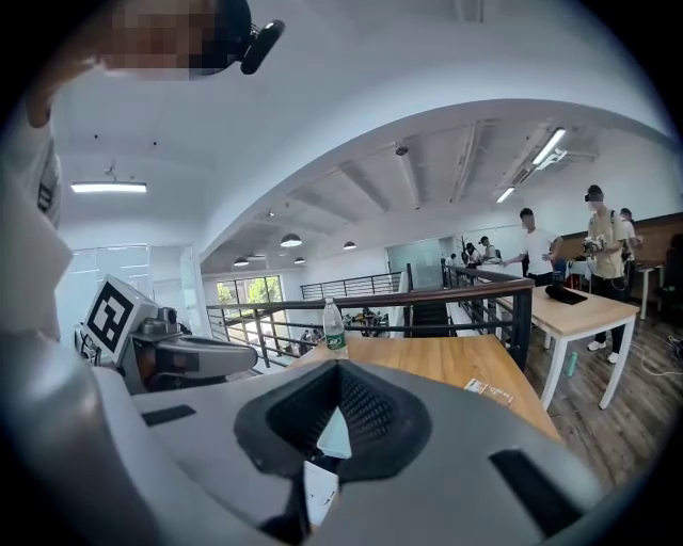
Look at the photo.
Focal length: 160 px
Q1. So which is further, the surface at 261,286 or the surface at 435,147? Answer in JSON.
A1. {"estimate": "surface at 261,286"}

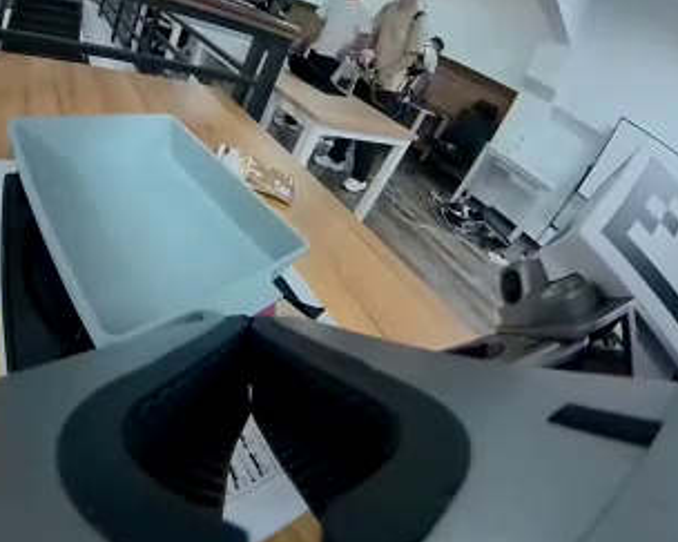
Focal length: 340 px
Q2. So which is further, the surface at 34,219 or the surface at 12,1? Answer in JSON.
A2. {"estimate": "surface at 12,1"}

